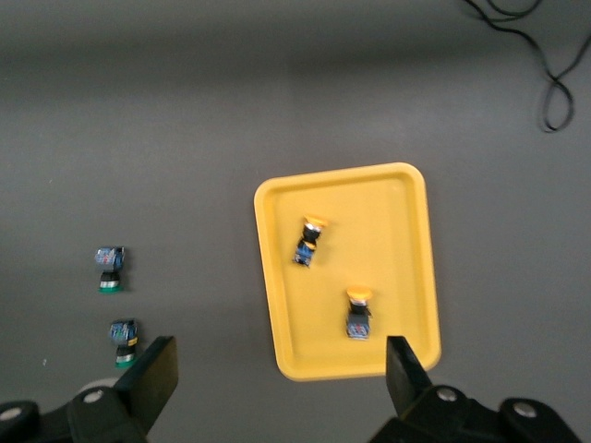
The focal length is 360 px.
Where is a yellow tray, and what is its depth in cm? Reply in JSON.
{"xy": [374, 244], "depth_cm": 58.6}
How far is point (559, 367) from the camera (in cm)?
57.8
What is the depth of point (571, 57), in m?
0.530
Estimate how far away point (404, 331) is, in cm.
59.6
